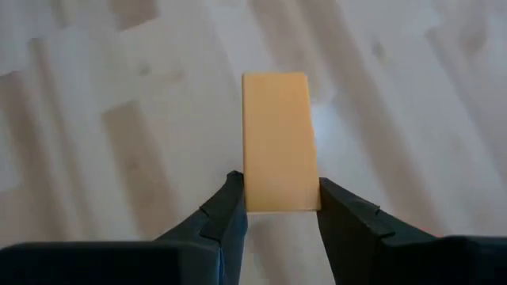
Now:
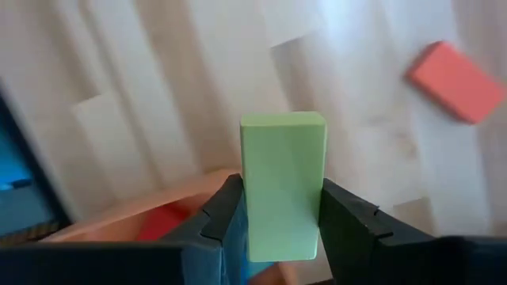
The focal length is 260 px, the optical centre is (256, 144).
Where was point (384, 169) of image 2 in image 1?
out of view
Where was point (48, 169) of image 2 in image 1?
out of view
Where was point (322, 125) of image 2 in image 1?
moved
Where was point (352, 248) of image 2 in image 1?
on the gripper
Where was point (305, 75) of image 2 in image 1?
[275, 255]
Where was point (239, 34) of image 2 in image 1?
hidden
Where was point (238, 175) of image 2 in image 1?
on the gripper
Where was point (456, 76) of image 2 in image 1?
hidden
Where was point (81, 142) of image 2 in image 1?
out of view
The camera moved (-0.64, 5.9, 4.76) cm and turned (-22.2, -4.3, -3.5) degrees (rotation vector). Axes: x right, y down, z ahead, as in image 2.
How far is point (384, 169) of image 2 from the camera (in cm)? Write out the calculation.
Match in image 1: out of view, so can't triangulate
Estimated depth ≈ 20.9 cm
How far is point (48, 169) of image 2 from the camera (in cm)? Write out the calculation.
Match in image 1: out of view, so can't triangulate
Estimated depth ≈ 23.6 cm
